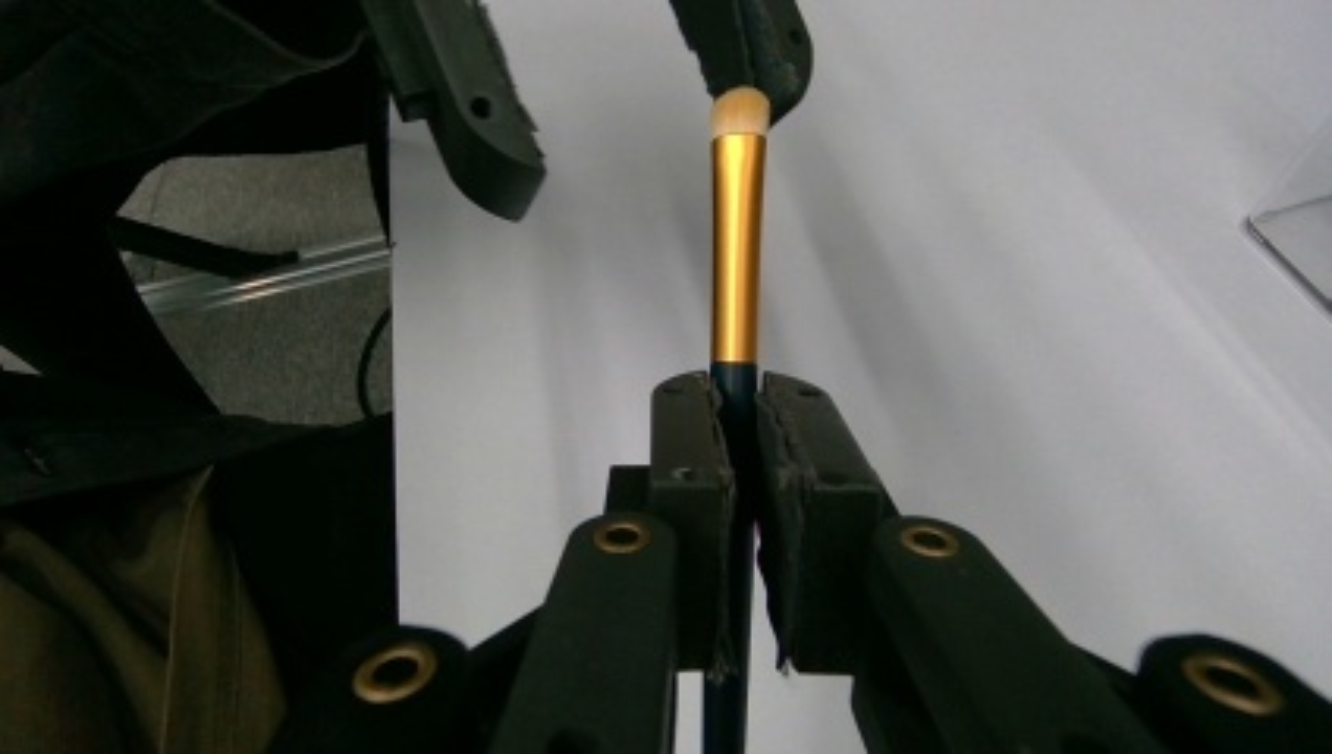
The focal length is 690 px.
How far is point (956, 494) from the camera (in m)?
0.203
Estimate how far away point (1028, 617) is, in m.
0.057
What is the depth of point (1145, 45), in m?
0.301
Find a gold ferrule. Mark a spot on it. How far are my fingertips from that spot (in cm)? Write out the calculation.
Where the fingertips would meet: at (719, 417), depth: about 11.2 cm
Gold ferrule: at (736, 149), depth: about 8.7 cm
Ahead = object depth - fingertip depth = 8.7 - 11.2 = -2.5 cm
Right of the fingertips: about 0.0 cm
Down from the fingertips: about -3.5 cm
Distance = sqrt(ahead^2 + right^2 + down^2) = sqrt((-2.5)^2 + 0.0^2 + (-3.5)^2) = 4.3 cm
